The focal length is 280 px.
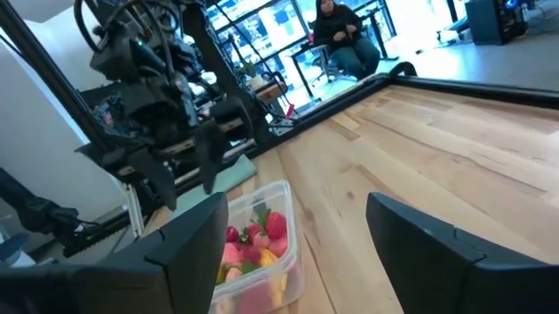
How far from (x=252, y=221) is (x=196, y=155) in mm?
131

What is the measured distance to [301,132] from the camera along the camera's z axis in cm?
76.8

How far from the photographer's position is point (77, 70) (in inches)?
145.60

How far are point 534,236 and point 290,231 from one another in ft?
0.691

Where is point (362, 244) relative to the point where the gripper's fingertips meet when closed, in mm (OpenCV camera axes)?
(84, 81, 211)

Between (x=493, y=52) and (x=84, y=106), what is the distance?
355.6 centimetres

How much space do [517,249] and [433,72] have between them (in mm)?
3475

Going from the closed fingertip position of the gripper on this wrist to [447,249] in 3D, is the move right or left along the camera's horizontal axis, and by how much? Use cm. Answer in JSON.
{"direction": "right", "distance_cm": 2.9}

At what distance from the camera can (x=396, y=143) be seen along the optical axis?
478mm

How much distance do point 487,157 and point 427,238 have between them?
1.150ft

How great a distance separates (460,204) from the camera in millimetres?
304

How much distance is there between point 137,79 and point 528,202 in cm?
41.1

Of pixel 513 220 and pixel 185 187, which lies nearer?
pixel 513 220

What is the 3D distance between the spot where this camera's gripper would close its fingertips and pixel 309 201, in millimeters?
346

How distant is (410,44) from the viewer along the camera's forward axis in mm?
3986

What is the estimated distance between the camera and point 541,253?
0.225 meters

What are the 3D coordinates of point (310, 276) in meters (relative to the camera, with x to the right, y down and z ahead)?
(0.036, 0.133, 0.316)

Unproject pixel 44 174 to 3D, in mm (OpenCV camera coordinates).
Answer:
(-2597, 204, 3139)

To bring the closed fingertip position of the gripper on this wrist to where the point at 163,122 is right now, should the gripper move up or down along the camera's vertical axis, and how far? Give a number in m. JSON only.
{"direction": "up", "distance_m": 0.059}

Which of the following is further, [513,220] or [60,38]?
[60,38]

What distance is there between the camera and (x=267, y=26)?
11.680ft

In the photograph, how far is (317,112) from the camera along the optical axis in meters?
0.802

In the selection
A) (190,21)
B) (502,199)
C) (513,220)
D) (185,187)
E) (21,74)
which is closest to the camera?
(513,220)

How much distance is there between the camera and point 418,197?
34.3 centimetres

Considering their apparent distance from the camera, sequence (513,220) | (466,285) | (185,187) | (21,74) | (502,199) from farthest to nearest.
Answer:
(21,74) > (185,187) > (502,199) > (513,220) > (466,285)

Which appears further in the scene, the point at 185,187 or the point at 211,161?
the point at 185,187

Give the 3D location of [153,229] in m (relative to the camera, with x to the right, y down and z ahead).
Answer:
(-0.292, 0.172, 0.668)
